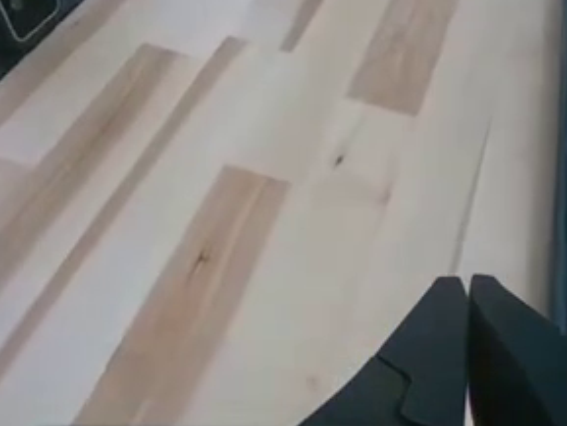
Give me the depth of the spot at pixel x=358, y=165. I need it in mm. 351
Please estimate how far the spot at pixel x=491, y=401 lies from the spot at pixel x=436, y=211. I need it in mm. 256
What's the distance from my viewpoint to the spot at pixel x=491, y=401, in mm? 82
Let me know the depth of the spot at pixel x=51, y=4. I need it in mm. 413
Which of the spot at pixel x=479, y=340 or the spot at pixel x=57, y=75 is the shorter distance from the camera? spot at pixel x=479, y=340
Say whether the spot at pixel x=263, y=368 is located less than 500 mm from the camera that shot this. yep
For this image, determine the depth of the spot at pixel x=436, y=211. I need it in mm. 331
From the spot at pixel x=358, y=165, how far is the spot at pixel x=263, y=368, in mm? 125
